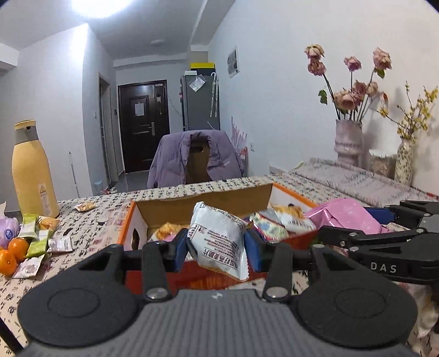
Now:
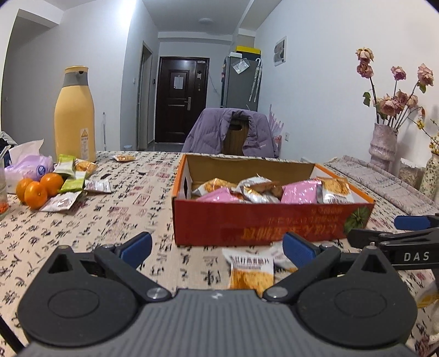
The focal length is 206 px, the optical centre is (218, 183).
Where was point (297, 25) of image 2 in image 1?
[246, 32]
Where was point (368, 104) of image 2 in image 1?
[325, 102]
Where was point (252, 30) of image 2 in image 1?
[204, 44]
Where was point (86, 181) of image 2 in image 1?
[50, 241]
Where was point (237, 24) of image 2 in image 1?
[189, 41]
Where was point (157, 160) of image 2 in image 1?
[117, 204]
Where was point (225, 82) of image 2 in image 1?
[184, 102]
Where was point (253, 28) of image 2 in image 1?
[205, 43]
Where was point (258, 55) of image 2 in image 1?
[213, 69]
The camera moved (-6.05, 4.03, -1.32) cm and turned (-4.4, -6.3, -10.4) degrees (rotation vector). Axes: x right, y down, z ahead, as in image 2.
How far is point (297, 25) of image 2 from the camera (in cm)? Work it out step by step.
Match in image 1: (246, 32)
Lens distortion: too large to triangulate
Depth by eye ≈ 154.2 cm
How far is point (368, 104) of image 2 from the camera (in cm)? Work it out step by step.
Match in image 1: (325, 102)
Lens distortion: too large to triangulate
Depth by eye ≈ 65.1 cm
